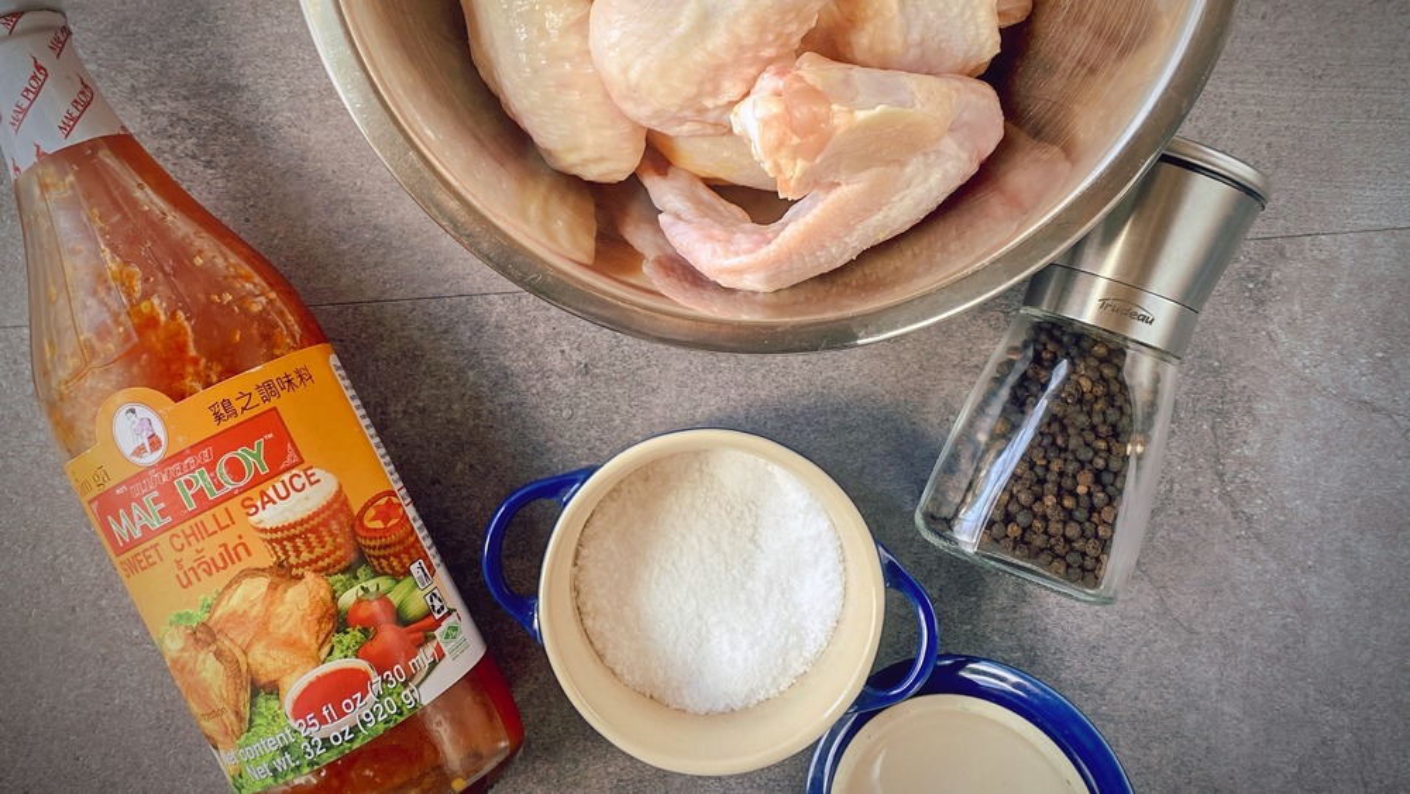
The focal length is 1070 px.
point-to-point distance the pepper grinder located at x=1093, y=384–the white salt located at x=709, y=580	131 millimeters
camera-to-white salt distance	337 millimeters
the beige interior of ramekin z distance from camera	333 millimeters
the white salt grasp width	82 millimeters
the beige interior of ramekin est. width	102 millimeters
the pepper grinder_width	56 millimeters
